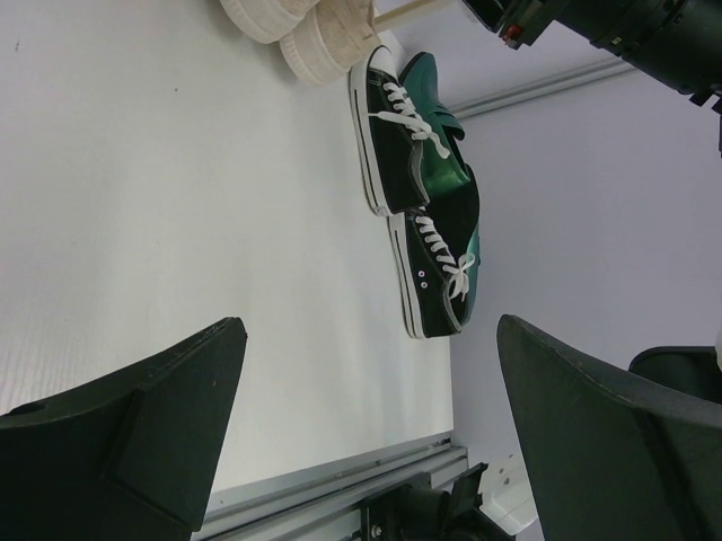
Query: Give me the depth of the spot at <344, 452>. (Unit: inches) No need to be exact. Just the number.
Result: 20
Query: How far are the spot at <591, 77> and the spot at <135, 284> from each other (inches)? No need to be exact. Just the number.
Result: 37
Query: Taking depth into account, what's the distance between the spot at <344, 452> and the spot at <278, 236> (inches)? No need to be exact. Just the number.
Result: 10
Query: Find the depth of the spot at <278, 236>. (Unit: inches) No need to be exact. Just the number.
Result: 17
Query: In this image, which is closer: the spot at <135, 284> or the spot at <46, 432>?
Result: spot at <46, 432>
Query: What's the camera depth reading for the spot at <158, 210> (inches)? No need to be exact. Just the number.
Result: 13
